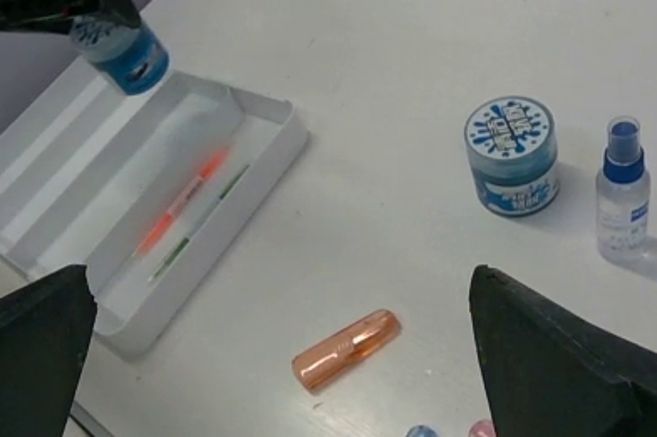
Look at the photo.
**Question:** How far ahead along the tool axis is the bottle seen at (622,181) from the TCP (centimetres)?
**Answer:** About 18.1 cm

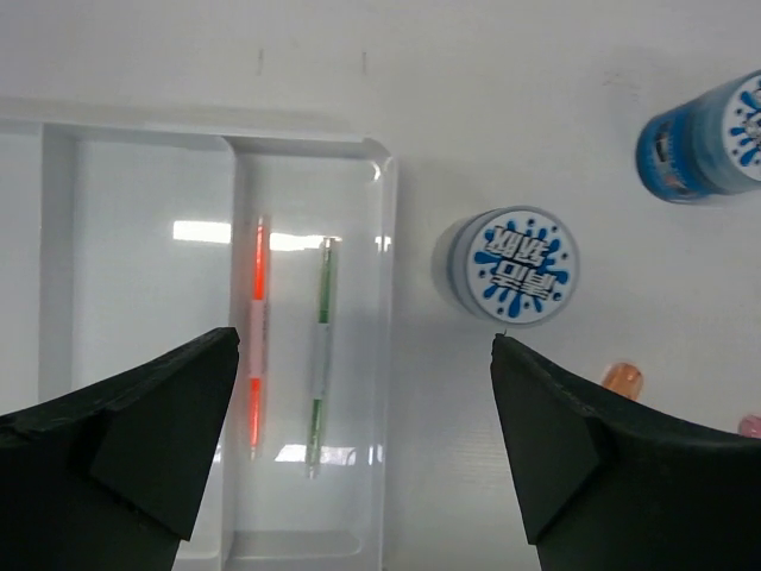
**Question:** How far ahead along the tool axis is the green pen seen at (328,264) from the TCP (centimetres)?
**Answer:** About 11.6 cm

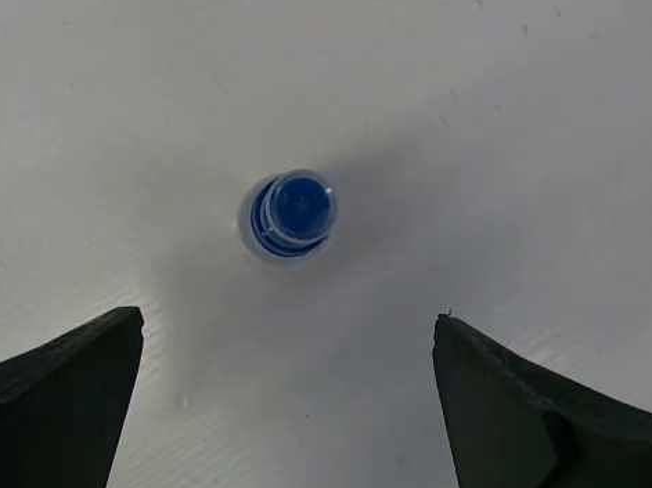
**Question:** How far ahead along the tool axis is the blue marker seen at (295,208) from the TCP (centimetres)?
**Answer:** About 0.9 cm

